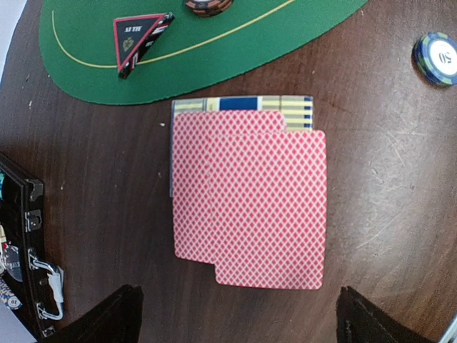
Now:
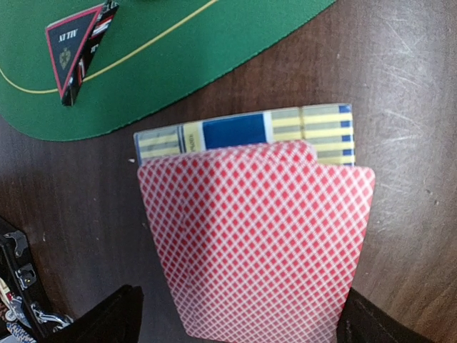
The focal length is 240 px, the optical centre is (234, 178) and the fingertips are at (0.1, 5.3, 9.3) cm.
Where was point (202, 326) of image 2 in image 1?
[192, 249]
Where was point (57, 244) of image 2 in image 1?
[73, 192]
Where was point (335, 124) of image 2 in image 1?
[301, 107]
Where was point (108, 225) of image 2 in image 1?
[128, 173]
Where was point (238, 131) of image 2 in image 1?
[240, 106]
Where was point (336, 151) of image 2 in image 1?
[300, 124]
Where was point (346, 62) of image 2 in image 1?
[318, 76]
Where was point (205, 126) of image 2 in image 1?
[221, 100]
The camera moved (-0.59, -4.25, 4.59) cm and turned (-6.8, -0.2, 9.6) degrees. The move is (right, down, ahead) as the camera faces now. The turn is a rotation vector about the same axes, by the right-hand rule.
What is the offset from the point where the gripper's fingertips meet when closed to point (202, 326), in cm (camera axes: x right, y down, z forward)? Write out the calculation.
Same point in image 1: (192, 249)
Lens distortion: too large to triangulate
Depth ≈ 9.8 cm
Right of the camera ≈ -1.5 cm
Down from the camera ≈ 6.9 cm
Offset = (right, down, depth) - fingertips = (-1.5, 6.9, 9.8) - (0.1, 5.3, 9.3) = (-1.6, 1.6, 0.5) cm
Would closing now pinch that exact spot? maybe
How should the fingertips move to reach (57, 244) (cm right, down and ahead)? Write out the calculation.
Same point in image 1: (73, 192)
Lens distortion: too large to triangulate
Depth ≈ 17.1 cm
Right of the camera ≈ -16.0 cm
Down from the camera ≈ 5.9 cm
Offset = (right, down, depth) - fingertips = (-16.0, 5.9, 17.1) - (0.1, 5.3, 9.3) = (-16.1, 0.6, 7.8) cm
Would closing now pinch that exact spot? no
